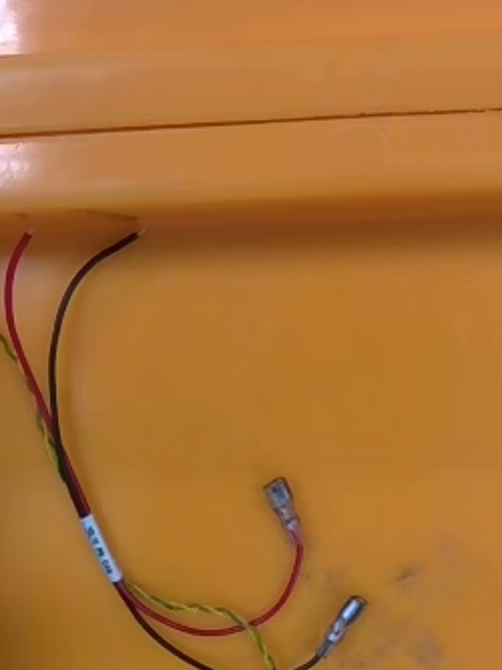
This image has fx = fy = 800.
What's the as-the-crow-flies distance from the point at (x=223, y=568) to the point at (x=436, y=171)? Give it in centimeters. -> roughly 14.6 centimeters
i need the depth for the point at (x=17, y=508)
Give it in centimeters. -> roughly 25.6 centimeters
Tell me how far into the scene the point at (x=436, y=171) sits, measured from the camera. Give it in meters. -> roughly 0.163 meters
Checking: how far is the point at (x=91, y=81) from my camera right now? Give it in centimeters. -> roughly 17.1 centimeters
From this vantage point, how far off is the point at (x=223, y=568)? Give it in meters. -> roughly 0.249 meters
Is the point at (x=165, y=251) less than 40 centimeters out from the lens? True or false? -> true
